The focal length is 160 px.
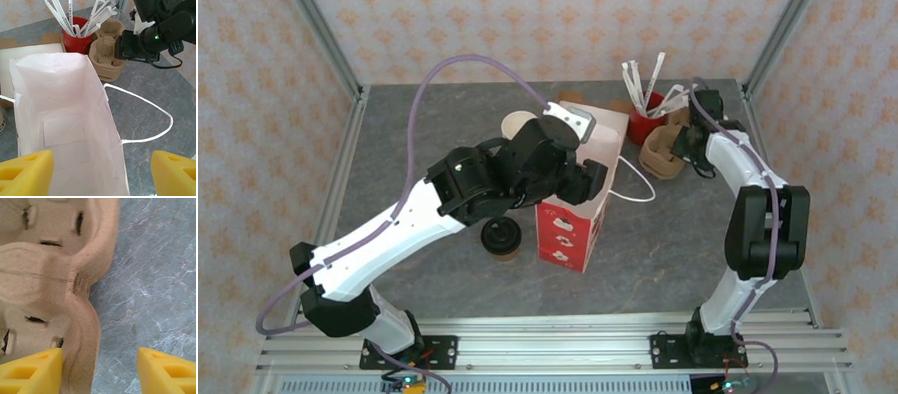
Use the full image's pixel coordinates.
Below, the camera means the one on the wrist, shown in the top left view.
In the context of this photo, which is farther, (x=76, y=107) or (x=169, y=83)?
(x=169, y=83)

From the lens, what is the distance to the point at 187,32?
0.235m

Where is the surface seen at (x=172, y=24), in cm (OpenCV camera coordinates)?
(11.9, -11.6, 25.0)

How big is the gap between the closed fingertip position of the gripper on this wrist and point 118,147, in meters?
0.115

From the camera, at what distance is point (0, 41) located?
1.609 feet

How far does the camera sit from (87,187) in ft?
1.291

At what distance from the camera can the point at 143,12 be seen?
29.5 cm

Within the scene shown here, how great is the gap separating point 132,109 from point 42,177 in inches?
17.94

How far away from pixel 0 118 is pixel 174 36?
1.343ft

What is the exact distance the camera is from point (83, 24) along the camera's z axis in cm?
50.9

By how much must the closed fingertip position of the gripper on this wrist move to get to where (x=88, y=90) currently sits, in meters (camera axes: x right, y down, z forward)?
(-0.019, -0.048, 0.201)

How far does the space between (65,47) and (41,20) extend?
0.700ft

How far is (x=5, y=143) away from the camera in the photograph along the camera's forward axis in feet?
1.345

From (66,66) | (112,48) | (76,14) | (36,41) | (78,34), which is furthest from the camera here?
(76,14)

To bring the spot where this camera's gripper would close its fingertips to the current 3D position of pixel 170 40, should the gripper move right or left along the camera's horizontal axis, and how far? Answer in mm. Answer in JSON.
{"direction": "right", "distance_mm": 122}

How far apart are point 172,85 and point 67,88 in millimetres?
431

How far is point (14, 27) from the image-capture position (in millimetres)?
590

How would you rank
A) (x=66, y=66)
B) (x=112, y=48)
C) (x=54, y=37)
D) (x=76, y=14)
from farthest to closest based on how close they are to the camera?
(x=76, y=14) > (x=54, y=37) > (x=112, y=48) > (x=66, y=66)

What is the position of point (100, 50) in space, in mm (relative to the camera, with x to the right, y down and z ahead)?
(8, -145, 487)

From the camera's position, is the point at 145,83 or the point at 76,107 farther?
the point at 145,83

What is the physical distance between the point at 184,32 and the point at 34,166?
10.42 inches

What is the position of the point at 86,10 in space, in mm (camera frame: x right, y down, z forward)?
(-51, -385, 701)

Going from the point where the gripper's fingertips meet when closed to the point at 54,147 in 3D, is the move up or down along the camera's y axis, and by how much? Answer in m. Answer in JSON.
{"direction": "down", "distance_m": 0.095}

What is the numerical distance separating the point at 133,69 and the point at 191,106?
24.2cm

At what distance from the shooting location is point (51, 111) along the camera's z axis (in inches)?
16.49

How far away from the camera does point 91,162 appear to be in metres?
0.422

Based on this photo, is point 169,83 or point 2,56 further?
point 169,83
